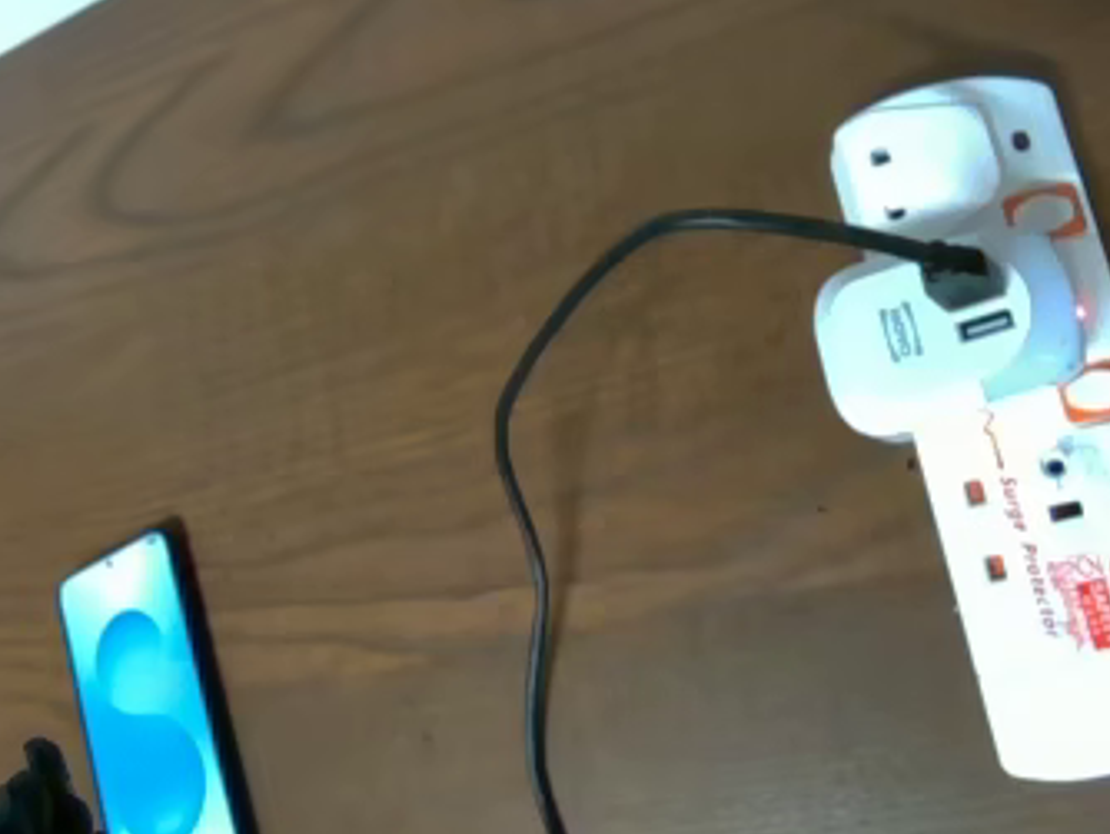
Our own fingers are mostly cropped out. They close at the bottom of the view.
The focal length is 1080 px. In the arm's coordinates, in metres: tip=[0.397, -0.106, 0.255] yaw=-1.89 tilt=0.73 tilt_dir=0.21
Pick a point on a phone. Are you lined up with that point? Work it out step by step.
Phone: at (181, 829)
Spot straight below the gripper: (949, 688)
Gap right in the image: about -0.308 m
Gap up in the image: about -0.065 m
Image right, in the arm's axes = (cos(yaw), sin(yaw)) = (cos(-1.89), sin(-1.89)) = (-0.314, -0.949)
Image up, in the arm's axes = (-sin(yaw), cos(yaw)) = (0.949, -0.314)
Move = gap right * image right + gap up * image up = -0.308 * (-0.314, -0.949) + (-0.065) * (0.949, -0.314) = (0.035, 0.313) m
Target = tip + move = (0.397, -0.106) + (0.035, 0.313) = (0.432, 0.207) m
Length of the move = sqrt(0.035^2 + 0.313^2) = 0.315 m
Lined up (within 0.02 m)? 0.315 >= 0.02, so no
